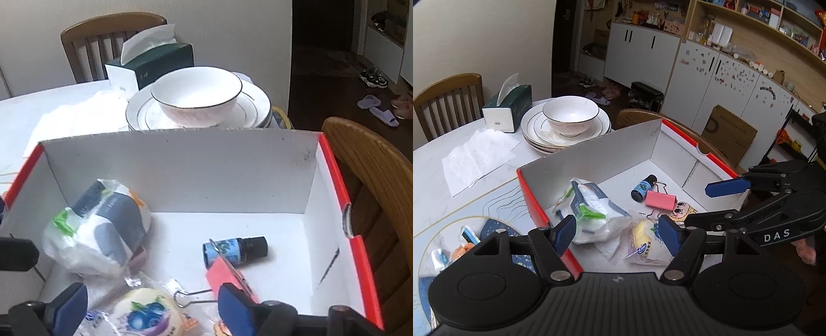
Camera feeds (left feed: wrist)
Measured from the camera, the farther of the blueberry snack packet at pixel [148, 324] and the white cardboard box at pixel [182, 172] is the white cardboard box.
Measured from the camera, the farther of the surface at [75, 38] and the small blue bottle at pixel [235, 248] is the surface at [75, 38].
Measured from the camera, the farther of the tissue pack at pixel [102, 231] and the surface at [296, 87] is the surface at [296, 87].
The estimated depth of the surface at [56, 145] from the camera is 29.2 centimeters.
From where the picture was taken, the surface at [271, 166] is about 30.2 centimeters away.
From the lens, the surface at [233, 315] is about 10.9 centimeters away.
